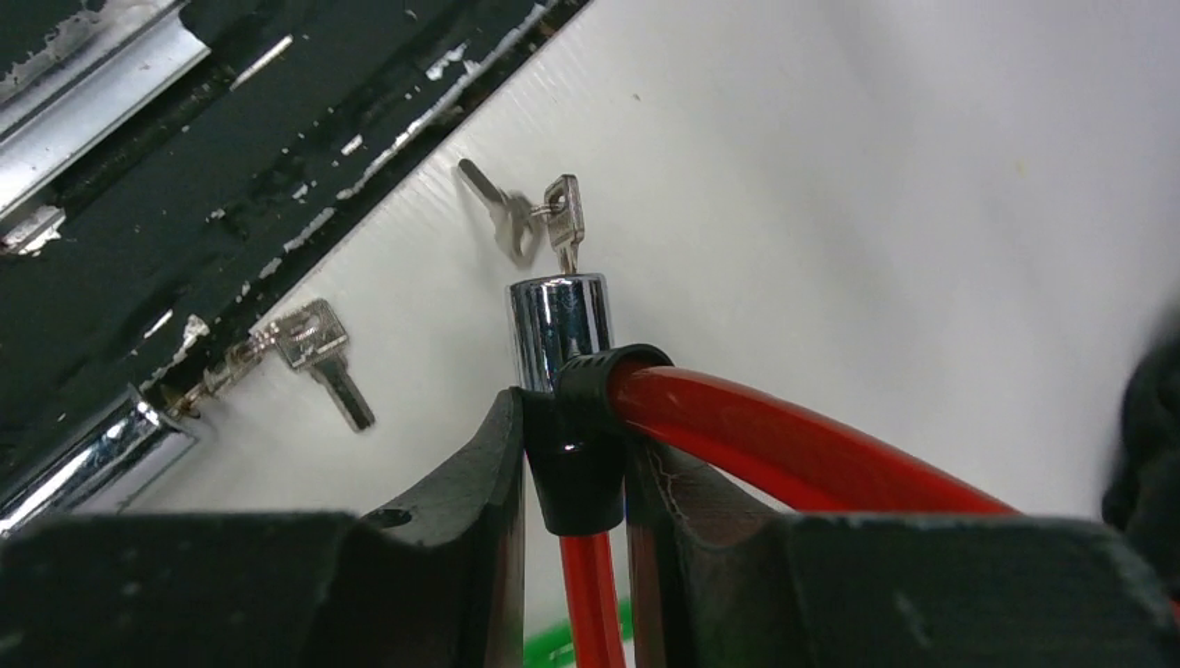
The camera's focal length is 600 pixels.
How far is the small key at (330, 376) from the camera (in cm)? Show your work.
True size ~ 3.9 cm
Edges: (297, 311), (357, 430)
Size in the image = sqrt((357 - 297)**2 + (430 - 311)**2) = 133 px
Depth = focal length * true size / size in the image = 600 * 3.9 / 133 = 17.6 cm
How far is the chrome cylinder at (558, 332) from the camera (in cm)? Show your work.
True size ~ 2.2 cm
Edges: (514, 338), (609, 327)
Size in the image = sqrt((609 - 514)**2 + (338 - 327)**2) = 96 px
Depth = focal length * true size / size in the image = 600 * 2.2 / 96 = 13.8 cm
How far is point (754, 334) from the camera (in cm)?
24.4
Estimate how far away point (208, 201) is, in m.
0.157
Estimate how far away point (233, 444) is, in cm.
16.6
